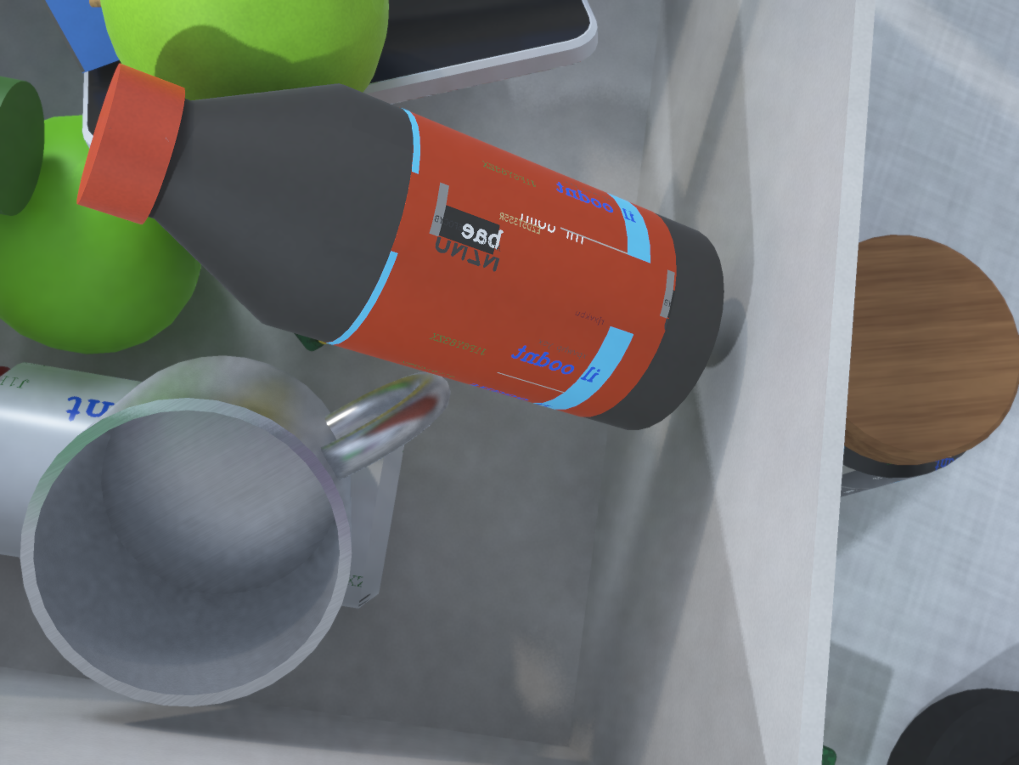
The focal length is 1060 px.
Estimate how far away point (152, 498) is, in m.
0.328
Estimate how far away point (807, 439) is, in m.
0.216
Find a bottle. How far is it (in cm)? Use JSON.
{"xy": [416, 243], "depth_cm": 22.0}
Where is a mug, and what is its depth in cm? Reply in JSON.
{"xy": [207, 526], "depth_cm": 33.2}
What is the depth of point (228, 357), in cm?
32.6
